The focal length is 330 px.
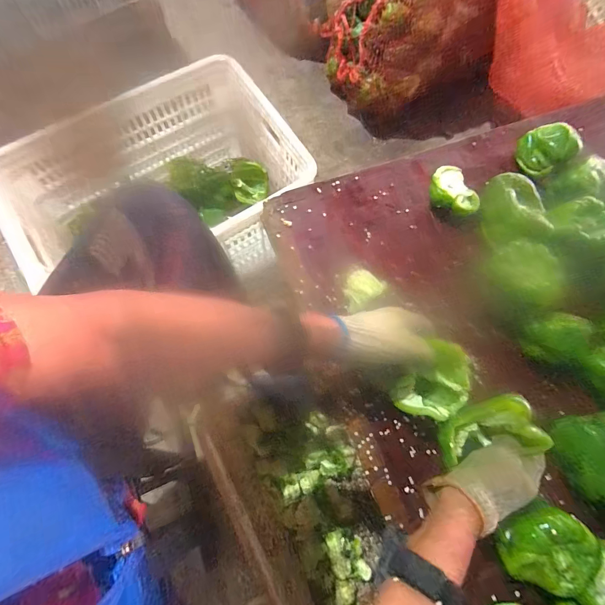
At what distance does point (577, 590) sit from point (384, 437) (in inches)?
14.22

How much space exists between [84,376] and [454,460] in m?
0.353

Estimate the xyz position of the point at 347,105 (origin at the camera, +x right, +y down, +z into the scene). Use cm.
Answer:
(13.0, -56.4, 95.5)

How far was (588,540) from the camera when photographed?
1.095 feet

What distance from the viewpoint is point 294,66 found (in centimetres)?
103.5

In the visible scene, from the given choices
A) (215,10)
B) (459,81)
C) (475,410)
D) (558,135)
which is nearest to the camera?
(475,410)

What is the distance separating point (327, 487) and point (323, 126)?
3.069 feet

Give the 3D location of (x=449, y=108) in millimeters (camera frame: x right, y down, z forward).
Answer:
(397, -525, 902)

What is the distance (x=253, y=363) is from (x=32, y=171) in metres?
0.670

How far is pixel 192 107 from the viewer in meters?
0.749

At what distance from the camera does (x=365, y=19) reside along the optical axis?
0.841 metres

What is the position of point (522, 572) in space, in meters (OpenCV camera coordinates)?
(0.227, 0.278, 0.344)

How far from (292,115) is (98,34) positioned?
0.549 meters

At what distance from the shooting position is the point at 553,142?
0.495m

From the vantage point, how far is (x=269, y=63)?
1059 millimetres

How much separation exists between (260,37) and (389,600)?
4.486 ft

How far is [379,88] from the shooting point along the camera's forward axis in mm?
888

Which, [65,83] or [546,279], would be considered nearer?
[546,279]

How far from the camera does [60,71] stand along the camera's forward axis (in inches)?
34.67

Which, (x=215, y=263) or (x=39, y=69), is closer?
(x=215, y=263)

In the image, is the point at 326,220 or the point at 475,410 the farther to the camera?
the point at 326,220

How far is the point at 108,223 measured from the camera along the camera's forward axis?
0.365m

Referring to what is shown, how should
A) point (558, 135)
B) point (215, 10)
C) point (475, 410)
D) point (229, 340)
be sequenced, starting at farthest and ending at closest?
1. point (215, 10)
2. point (558, 135)
3. point (475, 410)
4. point (229, 340)
